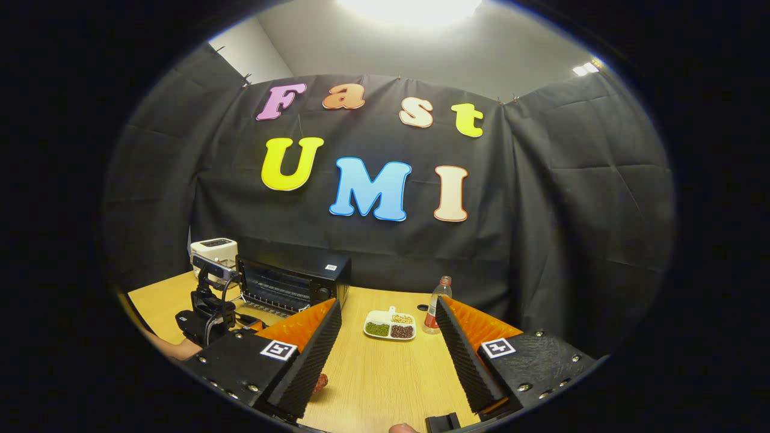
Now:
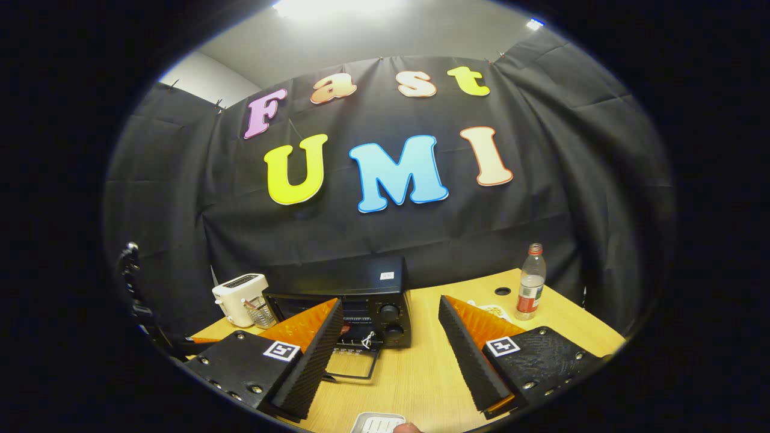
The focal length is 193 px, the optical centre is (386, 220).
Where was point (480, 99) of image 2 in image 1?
[469, 140]
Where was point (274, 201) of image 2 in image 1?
[263, 183]
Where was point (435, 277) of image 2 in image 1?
[375, 282]
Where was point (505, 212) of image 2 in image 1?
[449, 245]
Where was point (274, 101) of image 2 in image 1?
[293, 93]
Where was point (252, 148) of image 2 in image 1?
[260, 131]
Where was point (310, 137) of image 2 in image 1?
[310, 137]
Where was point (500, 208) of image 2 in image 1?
[446, 241]
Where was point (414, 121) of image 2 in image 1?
[400, 148]
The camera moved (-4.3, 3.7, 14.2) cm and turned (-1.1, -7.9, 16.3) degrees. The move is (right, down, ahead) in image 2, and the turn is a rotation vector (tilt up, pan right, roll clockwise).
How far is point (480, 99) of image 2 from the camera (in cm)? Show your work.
Match in image 1: (469, 140)
Lens distortion: too large to triangulate
Depth ≈ 65.9 cm
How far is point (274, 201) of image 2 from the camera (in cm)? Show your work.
Match in image 1: (263, 183)
Lens distortion: too large to triangulate
Depth ≈ 72.9 cm
